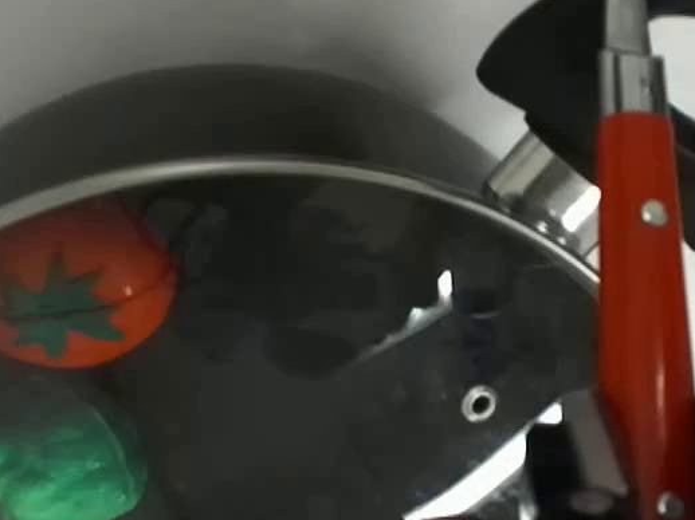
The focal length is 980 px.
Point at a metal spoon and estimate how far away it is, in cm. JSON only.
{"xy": [639, 165], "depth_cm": 18.0}
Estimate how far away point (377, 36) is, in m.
0.300
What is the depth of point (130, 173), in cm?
19.8
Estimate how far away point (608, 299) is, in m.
0.174
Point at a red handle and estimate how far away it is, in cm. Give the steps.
Pixel: (646, 373)
Opposite edges: (600, 358), (689, 350)
Span in the image = sqrt((689 - 600)^2 + (358 - 350)^2) = 89 px
Physical span ≈ 1.5 cm
Depth = focal length * physical span / span in the image = 980 * 1.5 / 89 = 16.5 cm
